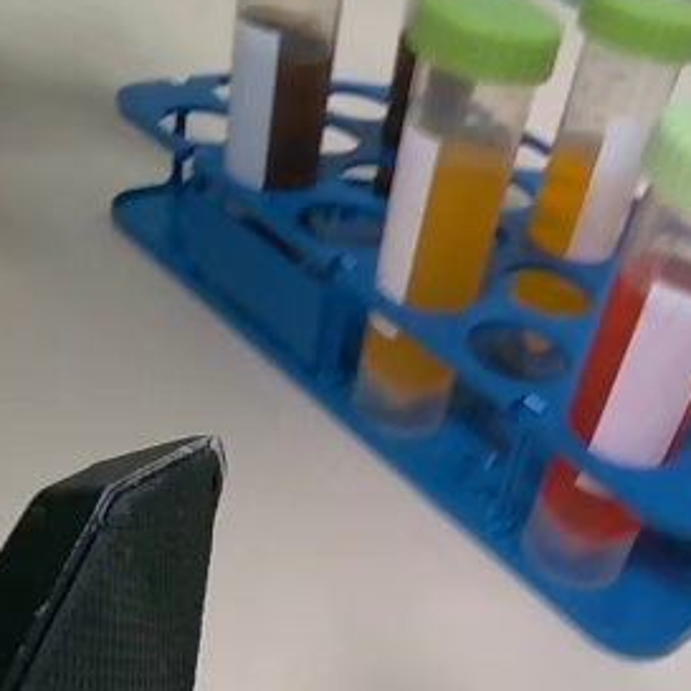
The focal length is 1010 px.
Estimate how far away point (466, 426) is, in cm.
28.7
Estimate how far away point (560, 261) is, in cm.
29.5
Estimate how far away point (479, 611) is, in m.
0.245
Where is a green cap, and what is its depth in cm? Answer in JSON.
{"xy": [474, 31], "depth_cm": 21.3}
